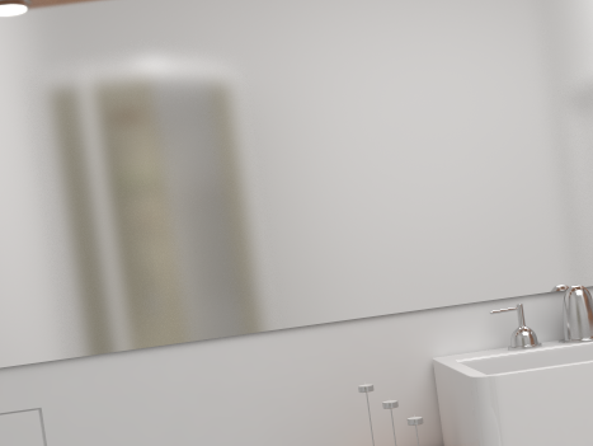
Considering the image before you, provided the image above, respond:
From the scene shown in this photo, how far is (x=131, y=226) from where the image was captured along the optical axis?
2.67 metres

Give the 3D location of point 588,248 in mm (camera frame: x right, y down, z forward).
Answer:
(702, 61, 2699)

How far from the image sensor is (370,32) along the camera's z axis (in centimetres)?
271

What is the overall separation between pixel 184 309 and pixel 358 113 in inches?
24.4

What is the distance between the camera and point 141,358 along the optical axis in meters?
2.66

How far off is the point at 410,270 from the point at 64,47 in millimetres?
964

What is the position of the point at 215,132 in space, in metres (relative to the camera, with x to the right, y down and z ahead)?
(-0.19, -0.21, 2.68)

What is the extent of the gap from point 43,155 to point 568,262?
49.9 inches

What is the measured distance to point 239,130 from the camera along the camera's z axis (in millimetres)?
2685

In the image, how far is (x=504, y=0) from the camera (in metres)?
2.72

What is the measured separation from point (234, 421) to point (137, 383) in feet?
0.81

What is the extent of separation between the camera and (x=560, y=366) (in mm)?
2142

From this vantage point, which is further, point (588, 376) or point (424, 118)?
point (424, 118)

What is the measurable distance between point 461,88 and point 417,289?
0.49m

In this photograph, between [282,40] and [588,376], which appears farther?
[282,40]

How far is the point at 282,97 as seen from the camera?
2693mm

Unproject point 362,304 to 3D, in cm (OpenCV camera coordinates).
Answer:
(16, 19, 268)

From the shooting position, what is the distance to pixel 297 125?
8.83 ft

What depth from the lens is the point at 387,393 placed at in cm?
268

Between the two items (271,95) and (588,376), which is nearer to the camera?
(588,376)

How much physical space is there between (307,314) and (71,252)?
57 cm
